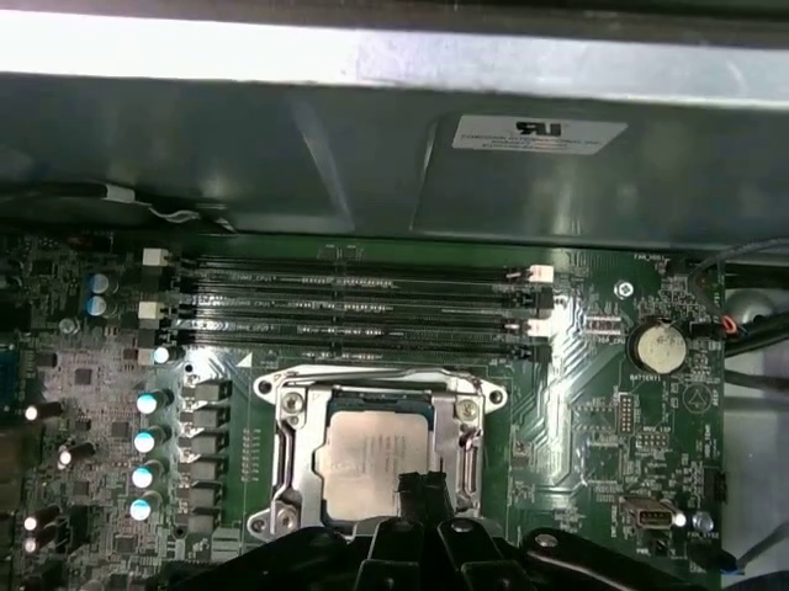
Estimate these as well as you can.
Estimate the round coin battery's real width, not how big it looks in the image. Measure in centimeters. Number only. 2.4
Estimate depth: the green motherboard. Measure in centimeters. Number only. 20.2
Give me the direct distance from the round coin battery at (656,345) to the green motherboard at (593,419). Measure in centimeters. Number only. 4.0
